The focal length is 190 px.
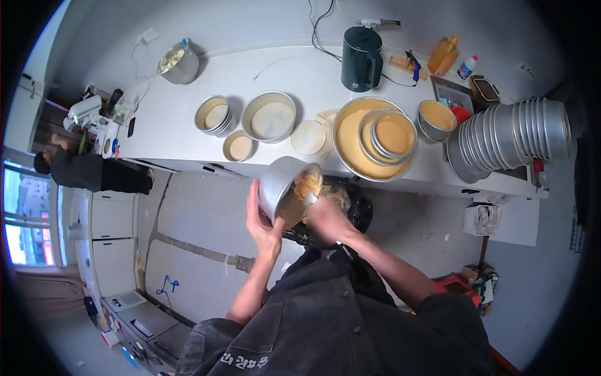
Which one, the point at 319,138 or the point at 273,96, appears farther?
the point at 273,96

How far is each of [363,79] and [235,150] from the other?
58.8 centimetres

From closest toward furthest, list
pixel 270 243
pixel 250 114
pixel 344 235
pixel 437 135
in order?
pixel 270 243, pixel 344 235, pixel 437 135, pixel 250 114

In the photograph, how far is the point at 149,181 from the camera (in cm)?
181.6

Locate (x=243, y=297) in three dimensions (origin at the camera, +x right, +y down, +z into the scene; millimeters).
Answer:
(-111, 242, 346)

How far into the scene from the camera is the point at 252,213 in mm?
371

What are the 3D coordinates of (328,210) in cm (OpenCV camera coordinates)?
(7.6, 6.5, 43.8)

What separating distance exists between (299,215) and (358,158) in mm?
354

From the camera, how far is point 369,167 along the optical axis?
2.236ft

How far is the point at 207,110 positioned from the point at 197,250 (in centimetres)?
142.4

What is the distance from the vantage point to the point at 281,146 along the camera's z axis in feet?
2.450

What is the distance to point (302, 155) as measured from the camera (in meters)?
0.732

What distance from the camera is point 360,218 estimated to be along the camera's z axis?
0.852 metres

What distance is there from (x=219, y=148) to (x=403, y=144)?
840mm

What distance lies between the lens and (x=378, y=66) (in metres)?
0.499

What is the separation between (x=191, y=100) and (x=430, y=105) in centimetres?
116.9

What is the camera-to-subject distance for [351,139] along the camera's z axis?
0.693 metres

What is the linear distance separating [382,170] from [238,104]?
69.6cm

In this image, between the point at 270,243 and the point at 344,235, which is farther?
the point at 344,235

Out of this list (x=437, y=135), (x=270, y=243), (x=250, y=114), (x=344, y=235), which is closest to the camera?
(x=270, y=243)

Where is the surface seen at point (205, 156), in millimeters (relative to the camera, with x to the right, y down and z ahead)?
(-477, -141, 938)

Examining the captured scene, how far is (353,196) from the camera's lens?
2.952 feet

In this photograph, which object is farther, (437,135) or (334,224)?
(437,135)
